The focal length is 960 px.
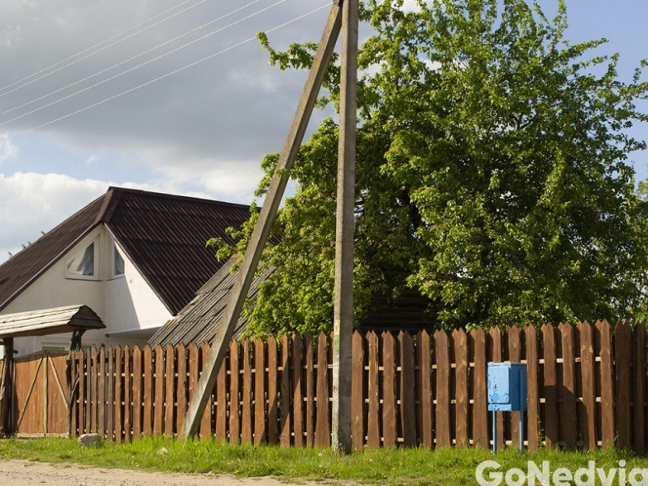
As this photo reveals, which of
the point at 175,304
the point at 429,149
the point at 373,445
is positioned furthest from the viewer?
the point at 175,304

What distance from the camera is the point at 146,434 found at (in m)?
15.5

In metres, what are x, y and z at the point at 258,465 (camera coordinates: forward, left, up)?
(11.62, 0.79, -2.69)

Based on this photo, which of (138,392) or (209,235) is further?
(209,235)

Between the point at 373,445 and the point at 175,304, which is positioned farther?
the point at 175,304

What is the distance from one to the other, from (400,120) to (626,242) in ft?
14.6

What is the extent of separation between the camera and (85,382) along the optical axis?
57.2 ft

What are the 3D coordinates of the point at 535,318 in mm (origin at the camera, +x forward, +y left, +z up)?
(14721, -3200, -1143)

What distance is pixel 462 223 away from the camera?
15102 millimetres

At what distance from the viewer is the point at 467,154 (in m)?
16.1

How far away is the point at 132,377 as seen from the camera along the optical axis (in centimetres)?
1647

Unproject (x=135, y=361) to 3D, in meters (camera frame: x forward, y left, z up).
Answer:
(16.38, 3.23, -2.03)

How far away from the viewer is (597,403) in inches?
469

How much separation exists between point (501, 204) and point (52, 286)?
14.6m

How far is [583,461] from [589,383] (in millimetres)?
1105

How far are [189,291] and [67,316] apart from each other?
804 cm

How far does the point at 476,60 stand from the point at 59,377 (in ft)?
31.3

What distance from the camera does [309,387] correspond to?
46.0ft

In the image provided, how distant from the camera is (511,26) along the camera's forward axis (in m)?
17.2

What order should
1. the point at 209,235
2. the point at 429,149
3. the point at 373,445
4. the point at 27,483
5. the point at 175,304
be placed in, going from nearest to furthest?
the point at 27,483 < the point at 373,445 < the point at 429,149 < the point at 175,304 < the point at 209,235

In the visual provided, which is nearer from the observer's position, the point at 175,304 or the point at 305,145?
the point at 305,145

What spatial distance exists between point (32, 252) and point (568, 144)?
18.9m

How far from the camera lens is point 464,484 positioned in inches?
400
